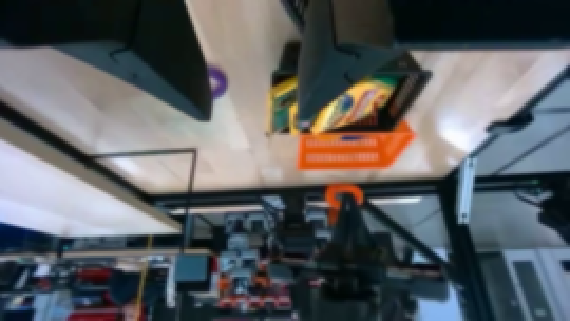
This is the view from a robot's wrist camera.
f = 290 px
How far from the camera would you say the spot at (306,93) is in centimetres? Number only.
8.3

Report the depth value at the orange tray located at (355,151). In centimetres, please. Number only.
47.6

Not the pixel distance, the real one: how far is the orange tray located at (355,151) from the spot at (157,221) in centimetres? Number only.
31.6

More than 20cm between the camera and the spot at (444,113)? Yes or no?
Yes

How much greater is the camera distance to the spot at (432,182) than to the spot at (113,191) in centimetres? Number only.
38.8

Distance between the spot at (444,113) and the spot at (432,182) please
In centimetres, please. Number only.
29.6

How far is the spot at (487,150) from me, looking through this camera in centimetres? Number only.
54.6

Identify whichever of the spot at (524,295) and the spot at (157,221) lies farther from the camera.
spot at (524,295)

